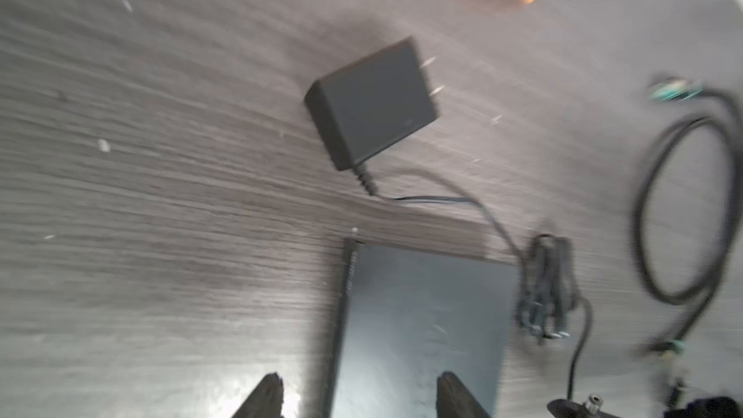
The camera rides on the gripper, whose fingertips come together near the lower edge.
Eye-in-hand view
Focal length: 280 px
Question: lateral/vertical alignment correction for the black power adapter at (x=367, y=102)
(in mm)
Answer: right: 6 millimetres, up: 79 millimetres

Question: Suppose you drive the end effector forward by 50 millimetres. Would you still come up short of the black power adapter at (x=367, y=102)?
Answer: yes

